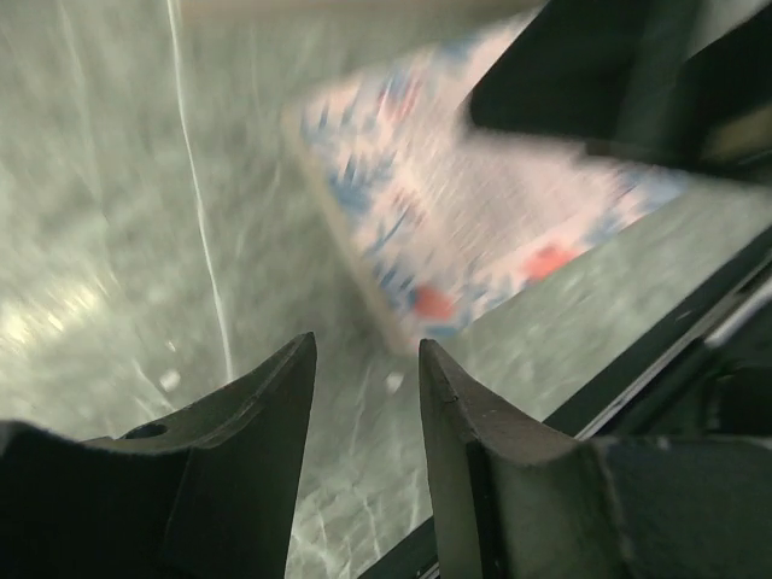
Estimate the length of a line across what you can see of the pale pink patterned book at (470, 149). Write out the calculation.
Real size: about 12.9 cm
Opposite edges: (414, 55), (547, 275)
Apparent size = sqrt((547 - 414)^2 + (275 - 55)^2) = 257 px
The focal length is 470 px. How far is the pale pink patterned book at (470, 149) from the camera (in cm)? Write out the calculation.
Distance from the camera = focal length * real size / apparent size = 470 * 12.9 / 257 = 23.6 cm
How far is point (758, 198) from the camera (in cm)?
34.9
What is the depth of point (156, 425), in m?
0.080
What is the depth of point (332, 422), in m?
0.233
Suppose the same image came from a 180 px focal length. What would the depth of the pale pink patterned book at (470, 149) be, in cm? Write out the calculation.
Distance from the camera = focal length * real size / apparent size = 180 * 12.9 / 257 = 9.0 cm
